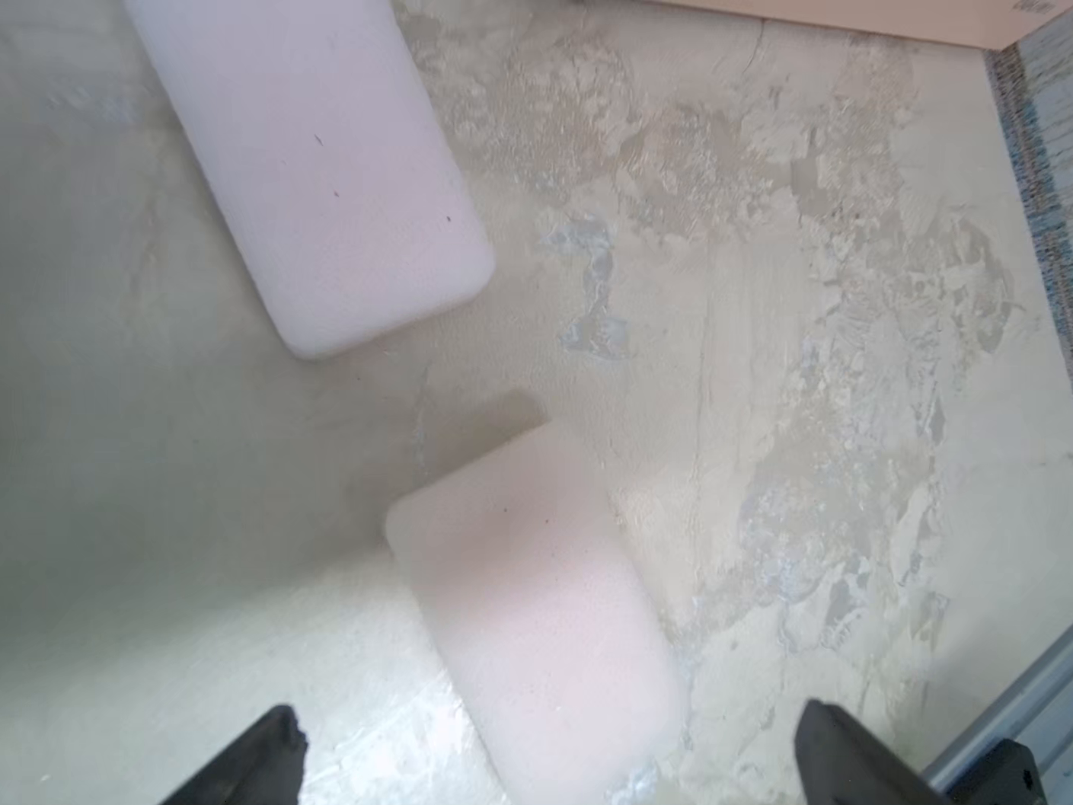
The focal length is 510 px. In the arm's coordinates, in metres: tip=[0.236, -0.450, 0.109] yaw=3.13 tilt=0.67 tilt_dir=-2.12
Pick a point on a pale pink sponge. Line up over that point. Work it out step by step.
Pale pink sponge: at (540, 624)
Where the gripper would land: (476, 640)
Offset right in the picture ~ 0.020 m
Offset up in the picture ~ 0.003 m
Picture right, in the arm's axes = (cos(yaw), sin(yaw)) = (cos(3.13), sin(3.13)) = (-1.000, 0.012)
Picture up, in the arm's axes = (-sin(yaw), cos(yaw)) = (-0.012, -1.000)
Move = offset right * picture right + offset up * picture up = 0.020 * (-1.000, 0.012) + 0.003 * (-0.012, -1.000) = (-0.020, -0.003) m
New position = tip + move = (0.236, -0.450) + (-0.020, -0.003) = (0.216, -0.453) m
Length of the move = sqrt((-0.020)**2 + (-0.003)**2) = 0.02022 m
Lined up before the move (within 0.02 m)? 0.02022 >= 0.02, so no
